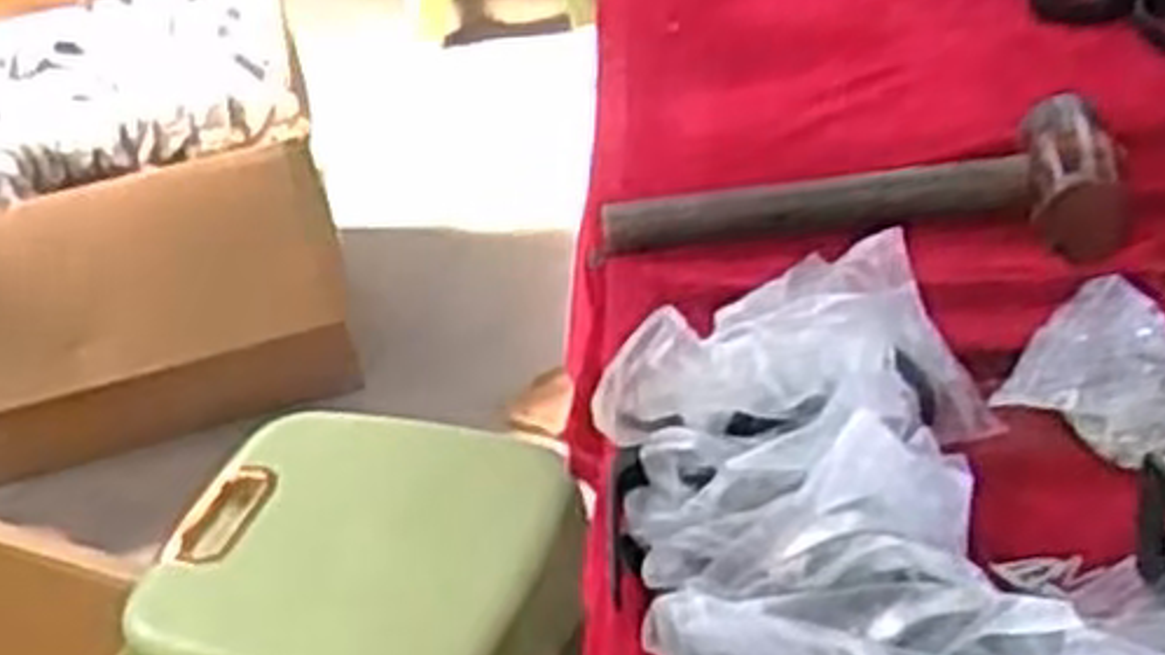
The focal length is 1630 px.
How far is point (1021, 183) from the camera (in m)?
0.93
